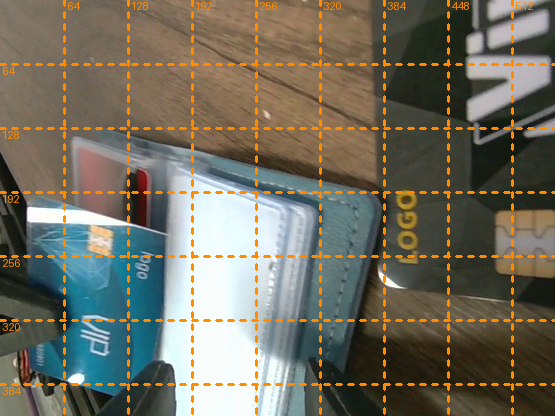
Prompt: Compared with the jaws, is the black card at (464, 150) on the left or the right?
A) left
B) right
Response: B

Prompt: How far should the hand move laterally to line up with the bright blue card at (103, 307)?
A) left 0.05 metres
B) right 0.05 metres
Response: A

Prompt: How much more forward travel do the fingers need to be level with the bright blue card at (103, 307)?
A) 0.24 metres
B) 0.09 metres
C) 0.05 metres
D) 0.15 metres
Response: C

